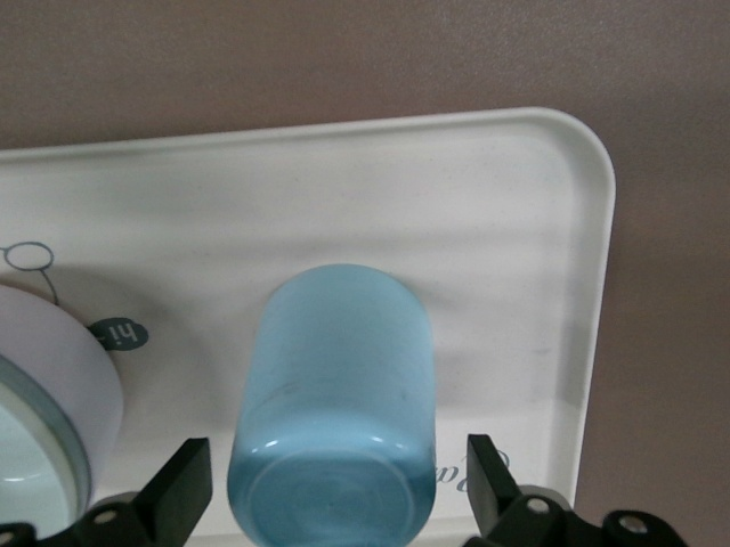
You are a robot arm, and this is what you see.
pixel x=157, y=255 camera distance = 174 mm.
pixel x=403, y=506 depth estimate = 113 mm.
pixel x=406, y=421 depth (from camera) = 115 mm.
pixel x=238, y=63 depth from viewpoint = 150 mm.
